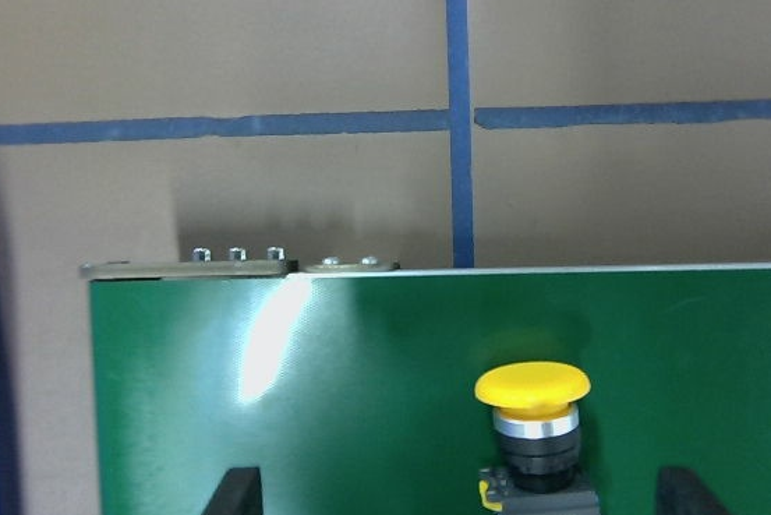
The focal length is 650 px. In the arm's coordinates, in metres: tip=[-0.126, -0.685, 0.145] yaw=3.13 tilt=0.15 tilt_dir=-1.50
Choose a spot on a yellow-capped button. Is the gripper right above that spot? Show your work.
Yellow-capped button: pixel (530, 391)
Going straight down, the gripper lands at: (453, 409)
Gap right in the image ≈ 0.028 m
Gap up in the image ≈ 0.007 m
Image right, in the arm's axes = (cos(yaw), sin(yaw)) = (cos(3.13), sin(3.13)) = (-1.000, 0.012)
Image up, in the arm's axes = (-sin(yaw), cos(yaw)) = (-0.012, -1.000)
Move = gap right × image right + gap up × image up = 0.028 × (-1.000, 0.012) + 0.007 × (-0.012, -1.000) = (-0.028, -0.007) m
New position = tip + move = (-0.126, -0.685) + (-0.028, -0.007) = (-0.154, -0.692) m
Length of the move = √((-0.028)² + (-0.007)²) = 0.029 m
Lined up (within 0.02 m)? 0.029 ≥ 0.02, so no
